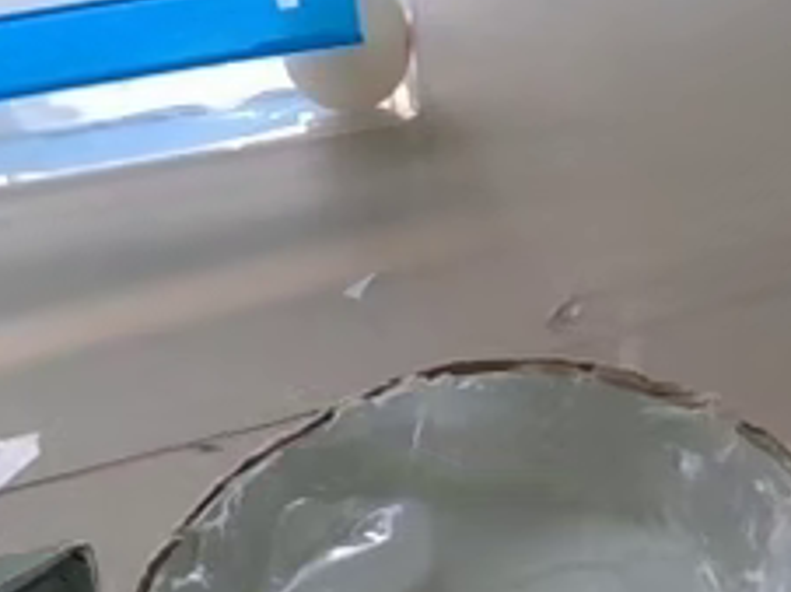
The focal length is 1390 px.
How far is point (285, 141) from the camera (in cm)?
42.3
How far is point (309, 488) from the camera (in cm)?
10.6
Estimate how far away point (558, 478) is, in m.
0.106
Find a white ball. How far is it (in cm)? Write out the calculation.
Position in the image: (348, 78)
Edges: (320, 102), (400, 5)
Size in the image = √((400 − 320)² + (102 − 5)²) = 126 px
Real size ≈ 3.6 cm
Distance = focal length × real size / size in the image = 1390 × 3.6 / 126 = 39.7 cm
